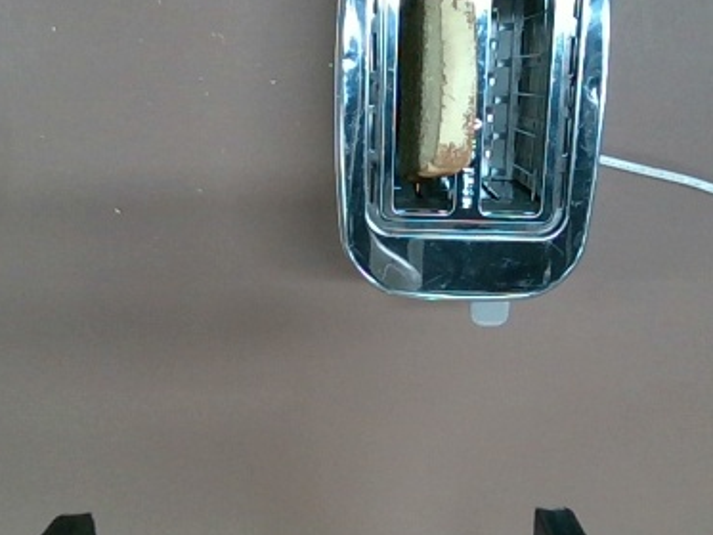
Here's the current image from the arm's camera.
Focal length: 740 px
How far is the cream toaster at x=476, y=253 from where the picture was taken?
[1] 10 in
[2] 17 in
[2] 17 in
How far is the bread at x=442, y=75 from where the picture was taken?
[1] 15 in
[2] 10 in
[1] 15 in
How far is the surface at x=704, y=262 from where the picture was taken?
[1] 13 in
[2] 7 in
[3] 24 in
[3] 24 in
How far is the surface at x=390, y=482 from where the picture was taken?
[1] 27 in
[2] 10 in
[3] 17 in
[1] 27 in
